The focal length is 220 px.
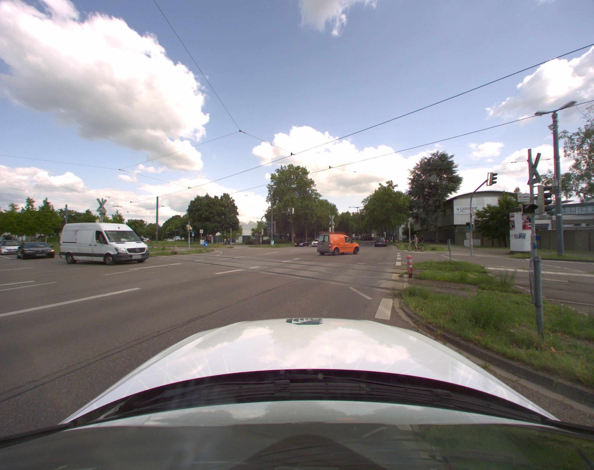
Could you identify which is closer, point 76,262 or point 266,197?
point 76,262

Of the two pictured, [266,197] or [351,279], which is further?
[266,197]

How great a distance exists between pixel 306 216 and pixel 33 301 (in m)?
44.3

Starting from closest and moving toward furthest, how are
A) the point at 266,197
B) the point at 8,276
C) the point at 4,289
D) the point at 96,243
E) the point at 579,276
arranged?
the point at 4,289
the point at 579,276
the point at 8,276
the point at 96,243
the point at 266,197

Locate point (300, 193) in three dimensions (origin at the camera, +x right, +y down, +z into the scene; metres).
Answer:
(-0.14, -8.81, 49.64)

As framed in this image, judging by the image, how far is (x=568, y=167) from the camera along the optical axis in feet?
70.0

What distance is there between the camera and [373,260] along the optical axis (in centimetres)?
1449

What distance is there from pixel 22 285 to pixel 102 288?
3.21 meters

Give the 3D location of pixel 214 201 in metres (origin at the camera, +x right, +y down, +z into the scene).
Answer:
(-20.27, -7.40, 52.07)

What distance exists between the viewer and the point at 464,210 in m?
40.7

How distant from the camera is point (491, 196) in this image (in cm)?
3959

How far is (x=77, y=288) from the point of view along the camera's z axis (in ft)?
22.0

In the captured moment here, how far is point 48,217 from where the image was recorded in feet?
96.3

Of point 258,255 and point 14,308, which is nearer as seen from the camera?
point 14,308

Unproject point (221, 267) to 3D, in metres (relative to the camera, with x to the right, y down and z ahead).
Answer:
(-4.04, 1.73, 11.34)

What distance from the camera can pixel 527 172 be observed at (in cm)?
936

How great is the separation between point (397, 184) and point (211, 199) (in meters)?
41.1

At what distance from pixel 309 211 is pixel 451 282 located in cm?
3956

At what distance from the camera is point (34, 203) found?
3336 centimetres

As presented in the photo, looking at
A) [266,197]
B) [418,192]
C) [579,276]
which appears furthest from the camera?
[266,197]

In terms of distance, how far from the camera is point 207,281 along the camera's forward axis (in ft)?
24.7

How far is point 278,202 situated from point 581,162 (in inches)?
1807

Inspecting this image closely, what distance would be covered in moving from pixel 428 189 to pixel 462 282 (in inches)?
1927
